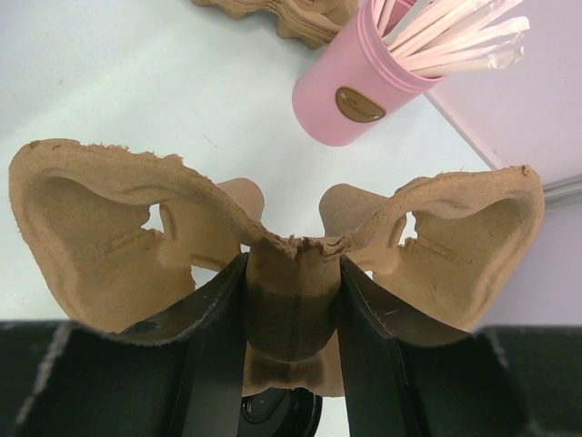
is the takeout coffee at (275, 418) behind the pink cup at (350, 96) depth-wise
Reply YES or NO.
NO.
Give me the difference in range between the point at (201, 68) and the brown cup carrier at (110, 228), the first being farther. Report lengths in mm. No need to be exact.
250 mm.
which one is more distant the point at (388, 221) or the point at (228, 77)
The point at (228, 77).
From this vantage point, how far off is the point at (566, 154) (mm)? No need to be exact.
533 mm.
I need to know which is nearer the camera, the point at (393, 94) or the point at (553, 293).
The point at (393, 94).
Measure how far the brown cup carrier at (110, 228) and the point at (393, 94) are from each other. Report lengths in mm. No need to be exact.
289 mm.
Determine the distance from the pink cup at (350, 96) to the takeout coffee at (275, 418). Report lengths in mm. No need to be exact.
304 mm.
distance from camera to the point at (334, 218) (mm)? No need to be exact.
134 mm.
